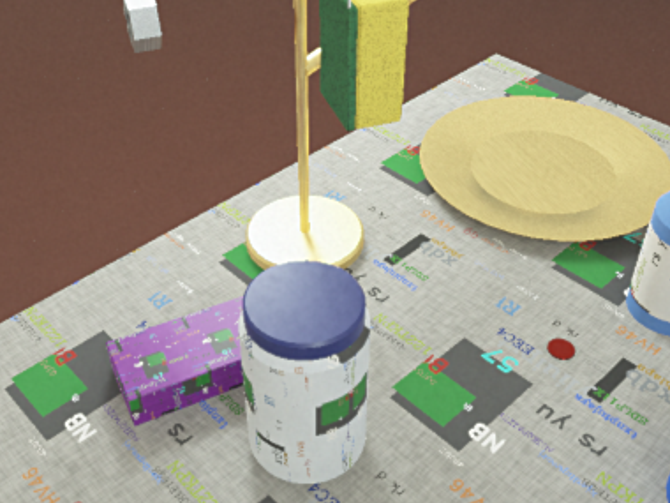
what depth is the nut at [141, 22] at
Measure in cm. roughly 60.7 cm
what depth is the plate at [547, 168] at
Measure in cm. roughly 84.1 cm
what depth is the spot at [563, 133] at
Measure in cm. roughly 88.8 cm
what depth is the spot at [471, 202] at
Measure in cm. roughly 78.6 cm
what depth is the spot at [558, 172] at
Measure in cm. roughly 83.7 cm
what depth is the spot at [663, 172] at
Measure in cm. roughly 82.0 cm
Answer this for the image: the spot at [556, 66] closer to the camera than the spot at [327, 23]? no
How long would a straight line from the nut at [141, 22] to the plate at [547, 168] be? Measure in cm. roughly 43.5 cm
